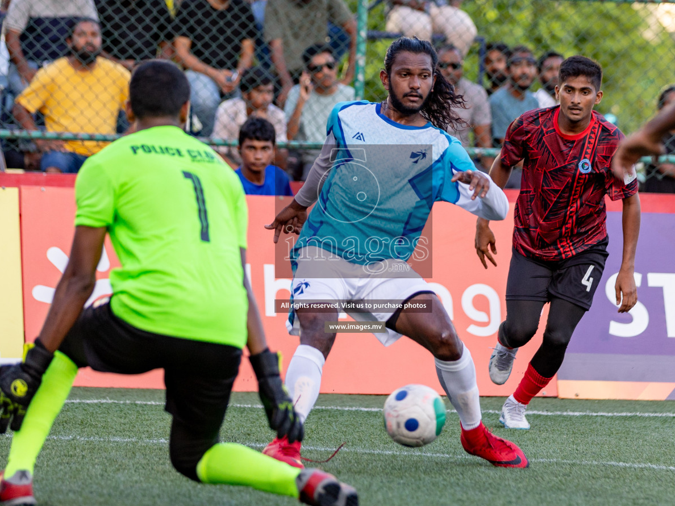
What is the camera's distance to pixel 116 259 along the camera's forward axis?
13.8 m

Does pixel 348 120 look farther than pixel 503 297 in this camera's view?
No

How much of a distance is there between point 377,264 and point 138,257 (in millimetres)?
2776

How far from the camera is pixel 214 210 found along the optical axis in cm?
675

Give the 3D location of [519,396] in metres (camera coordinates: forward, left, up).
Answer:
(11.55, -1.14, -0.90)

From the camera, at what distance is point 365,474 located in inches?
347

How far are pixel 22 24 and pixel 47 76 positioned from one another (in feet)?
3.71

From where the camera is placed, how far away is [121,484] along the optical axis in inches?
317

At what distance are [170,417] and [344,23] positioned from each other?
6.89m

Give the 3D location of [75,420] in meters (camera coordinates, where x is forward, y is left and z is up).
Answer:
(11.19, 1.59, -1.02)

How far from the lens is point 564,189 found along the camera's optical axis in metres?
11.0

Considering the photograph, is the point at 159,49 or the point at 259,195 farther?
the point at 159,49

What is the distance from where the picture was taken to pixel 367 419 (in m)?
12.0

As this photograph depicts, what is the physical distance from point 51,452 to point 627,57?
128 feet

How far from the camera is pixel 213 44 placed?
16777 mm

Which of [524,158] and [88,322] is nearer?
[88,322]

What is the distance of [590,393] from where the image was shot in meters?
14.1

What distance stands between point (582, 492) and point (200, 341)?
250 cm

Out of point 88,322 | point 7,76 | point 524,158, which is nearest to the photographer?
point 88,322

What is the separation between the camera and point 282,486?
22.1 feet

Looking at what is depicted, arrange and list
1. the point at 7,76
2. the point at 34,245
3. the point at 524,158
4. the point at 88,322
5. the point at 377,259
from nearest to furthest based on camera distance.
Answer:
the point at 88,322 < the point at 377,259 < the point at 524,158 < the point at 34,245 < the point at 7,76

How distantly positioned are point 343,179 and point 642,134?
3.43 metres

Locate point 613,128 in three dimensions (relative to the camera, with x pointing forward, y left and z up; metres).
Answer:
(11.11, -1.67, 0.76)
